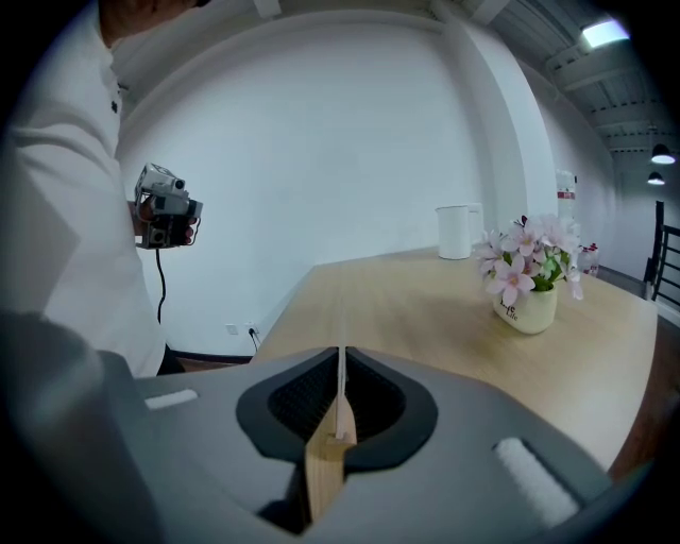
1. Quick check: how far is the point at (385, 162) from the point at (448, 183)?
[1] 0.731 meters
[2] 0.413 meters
[2] 0.413 meters
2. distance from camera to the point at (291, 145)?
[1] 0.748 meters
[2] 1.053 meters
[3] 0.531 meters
[1] 0.748 meters
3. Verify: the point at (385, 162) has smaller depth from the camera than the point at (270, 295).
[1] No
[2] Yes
[2] Yes
